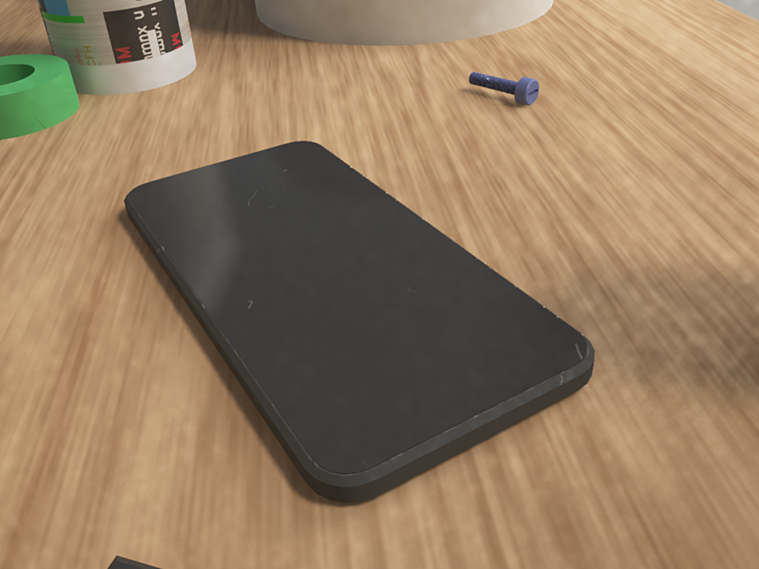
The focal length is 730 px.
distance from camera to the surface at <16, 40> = 448mm
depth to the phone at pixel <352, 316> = 189mm
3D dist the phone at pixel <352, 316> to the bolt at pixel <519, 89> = 173mm
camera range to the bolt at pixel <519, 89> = 317mm
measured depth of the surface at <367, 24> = 398mm
